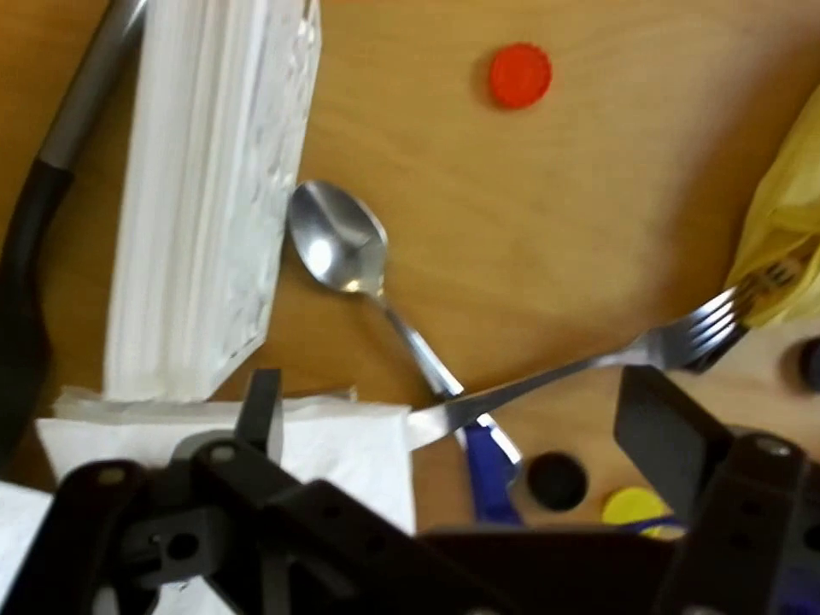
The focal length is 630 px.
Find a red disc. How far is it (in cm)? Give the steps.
Pixel: (520, 75)
Edges: (519, 43), (519, 108)
Span in the image = 108 - 43 = 65 px
Real span: about 3.4 cm
Depth = focal length * real span / span in the image = 630 * 3.4 / 65 = 33.0 cm
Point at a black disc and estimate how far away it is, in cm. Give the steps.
Pixel: (557, 482)
Edges: (549, 452), (565, 511)
Span in the image = sqrt((565 - 549)^2 + (511 - 452)^2) = 61 px
Real span: about 3.2 cm
Depth = focal length * real span / span in the image = 630 * 3.2 / 61 = 33.0 cm
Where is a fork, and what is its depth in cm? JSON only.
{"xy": [554, 375], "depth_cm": 33.6}
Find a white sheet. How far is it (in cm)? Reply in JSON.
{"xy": [349, 453], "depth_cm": 26.0}
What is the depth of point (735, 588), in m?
0.074
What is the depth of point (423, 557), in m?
0.081
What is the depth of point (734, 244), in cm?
33.4
